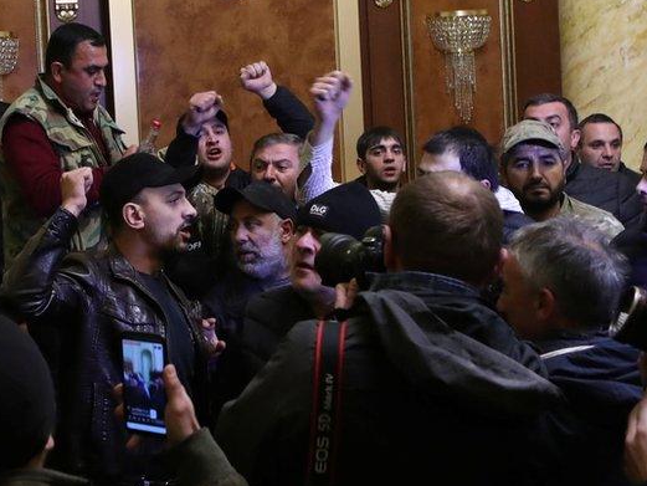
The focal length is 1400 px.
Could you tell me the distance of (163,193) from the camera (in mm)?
4192

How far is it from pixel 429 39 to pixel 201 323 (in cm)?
481

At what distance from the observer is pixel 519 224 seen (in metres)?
4.51

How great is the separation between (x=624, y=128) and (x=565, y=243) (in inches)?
215

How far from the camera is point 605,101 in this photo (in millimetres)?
8267

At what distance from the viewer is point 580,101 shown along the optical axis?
8.43m

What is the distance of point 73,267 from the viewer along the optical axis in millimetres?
3950

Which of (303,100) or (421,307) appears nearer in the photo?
(421,307)

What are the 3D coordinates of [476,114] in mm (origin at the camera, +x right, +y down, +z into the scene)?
(942, -789, 8698)

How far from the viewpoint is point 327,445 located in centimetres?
242

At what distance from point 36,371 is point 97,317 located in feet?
6.11

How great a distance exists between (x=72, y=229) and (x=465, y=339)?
1784 millimetres

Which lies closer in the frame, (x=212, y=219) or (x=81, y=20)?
(x=212, y=219)

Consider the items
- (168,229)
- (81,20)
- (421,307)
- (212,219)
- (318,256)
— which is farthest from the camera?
(81,20)

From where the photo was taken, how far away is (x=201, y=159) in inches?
233

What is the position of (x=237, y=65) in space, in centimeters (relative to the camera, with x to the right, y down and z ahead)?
(-53, -109, 865)

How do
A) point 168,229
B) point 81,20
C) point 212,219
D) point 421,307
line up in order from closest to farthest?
point 421,307
point 168,229
point 212,219
point 81,20

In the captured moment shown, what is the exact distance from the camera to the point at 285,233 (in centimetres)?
464

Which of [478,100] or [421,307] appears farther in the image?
[478,100]

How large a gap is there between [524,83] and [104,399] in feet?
18.0

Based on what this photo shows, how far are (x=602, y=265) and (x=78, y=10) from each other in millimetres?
5940

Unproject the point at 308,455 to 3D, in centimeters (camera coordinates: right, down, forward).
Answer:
(-3, 37, 244)

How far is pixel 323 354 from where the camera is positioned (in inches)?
95.8
